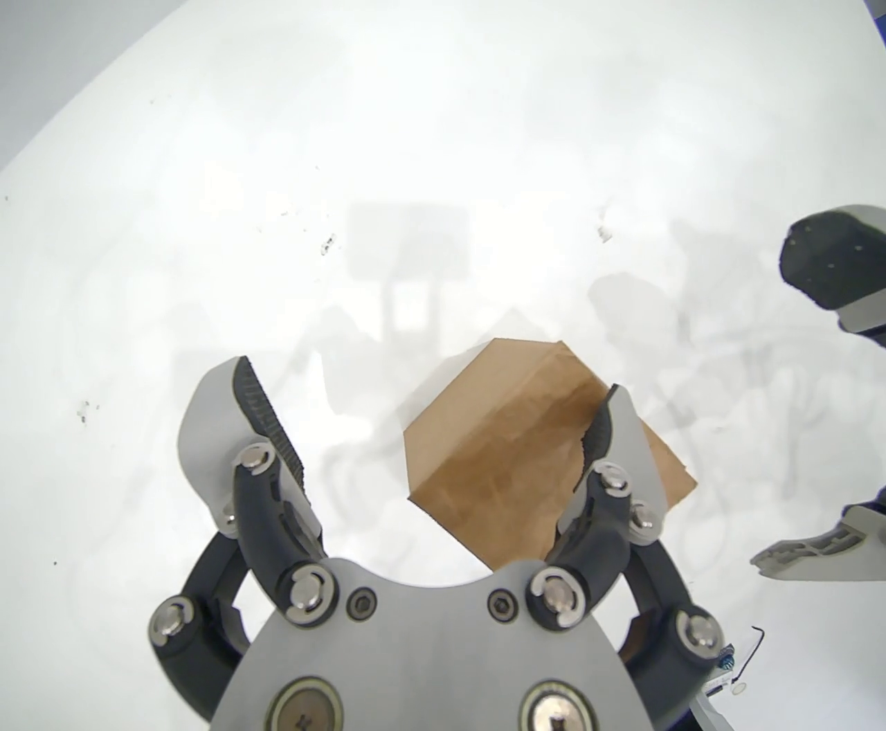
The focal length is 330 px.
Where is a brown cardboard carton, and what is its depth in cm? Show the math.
Position in the image: (493, 453)
Edge pixels: (444, 528), (584, 365)
Span in the image = sqrt((584 - 444)^2 + (528 - 365)^2) = 215 px
Real span ≈ 7.6 cm
Depth = focal length * real span / span in the image = 330 * 7.6 / 215 = 11.7 cm
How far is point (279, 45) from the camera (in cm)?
16.1
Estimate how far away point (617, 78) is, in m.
0.178
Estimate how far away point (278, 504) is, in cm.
7.5
